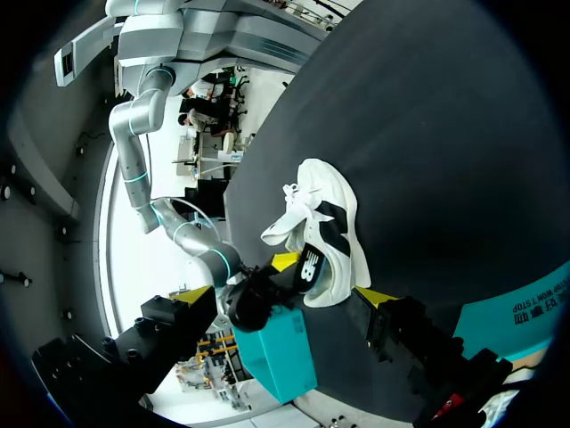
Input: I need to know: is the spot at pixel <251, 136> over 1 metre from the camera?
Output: Yes
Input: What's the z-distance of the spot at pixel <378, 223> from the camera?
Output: 29.5 centimetres, roughly.
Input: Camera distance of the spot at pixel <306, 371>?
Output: Roughly 42.8 centimetres from the viewpoint.
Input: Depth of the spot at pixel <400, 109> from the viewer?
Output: Estimated at 22.8 centimetres.
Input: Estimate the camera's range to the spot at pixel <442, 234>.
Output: The camera is 19.5 centimetres from the spot at pixel <442, 234>.
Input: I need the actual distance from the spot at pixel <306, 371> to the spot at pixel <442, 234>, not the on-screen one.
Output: approx 51.9 centimetres
